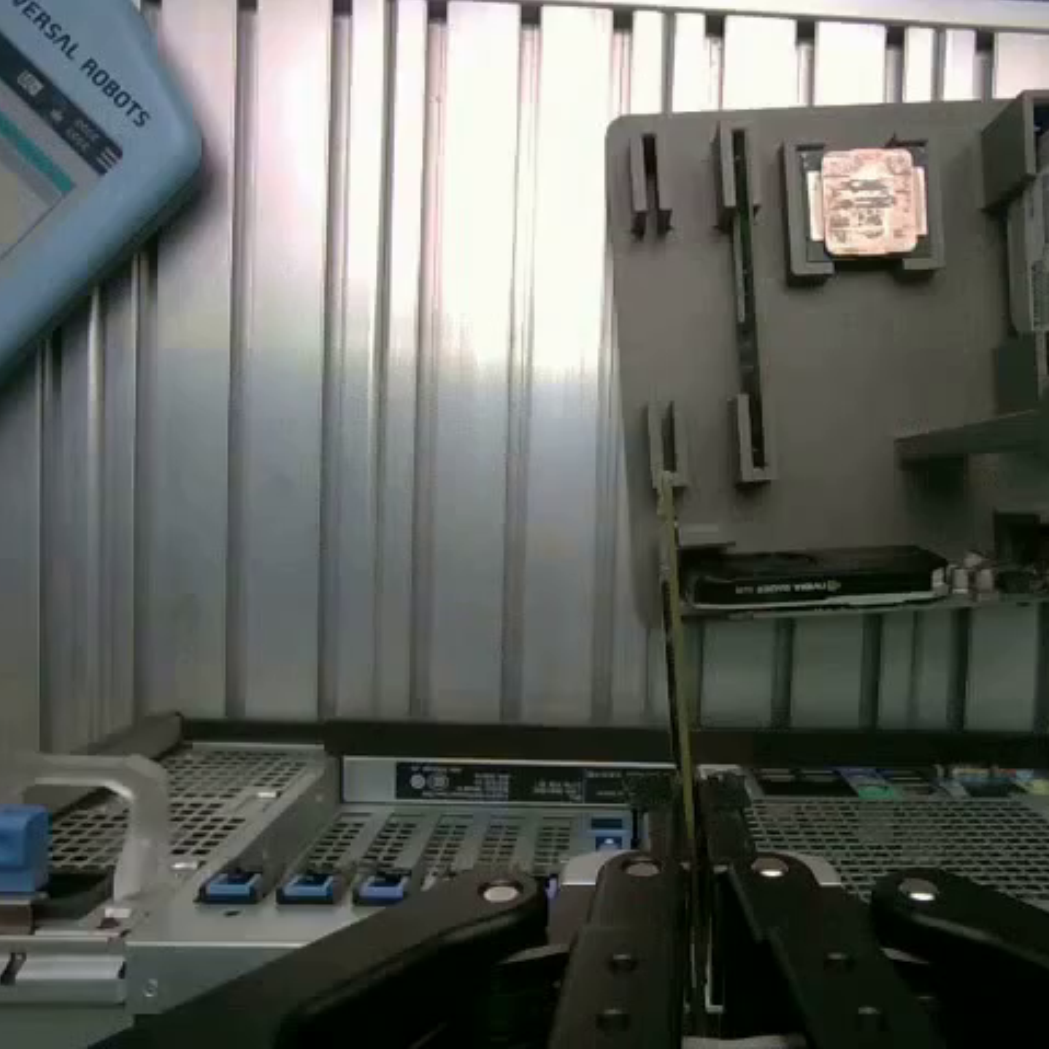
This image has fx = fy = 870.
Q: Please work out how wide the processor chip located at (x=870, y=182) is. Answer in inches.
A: about 1.5 inches
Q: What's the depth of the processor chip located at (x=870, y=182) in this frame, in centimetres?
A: about 35.3 centimetres
